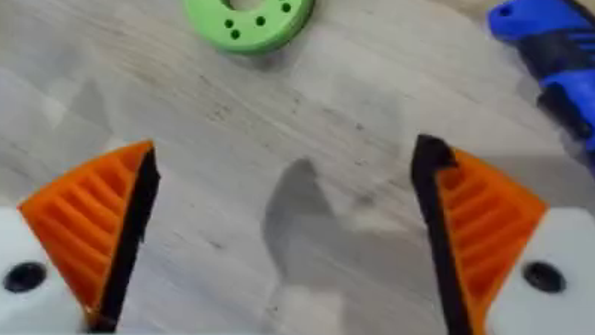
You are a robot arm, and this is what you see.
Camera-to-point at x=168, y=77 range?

38.5 cm.

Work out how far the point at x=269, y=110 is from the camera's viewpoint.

36.9 cm.

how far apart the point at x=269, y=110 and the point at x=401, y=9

10.9 cm.

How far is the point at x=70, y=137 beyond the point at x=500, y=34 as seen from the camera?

8.1 cm.

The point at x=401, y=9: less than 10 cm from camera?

No.

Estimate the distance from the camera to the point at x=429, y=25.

34.8 cm.

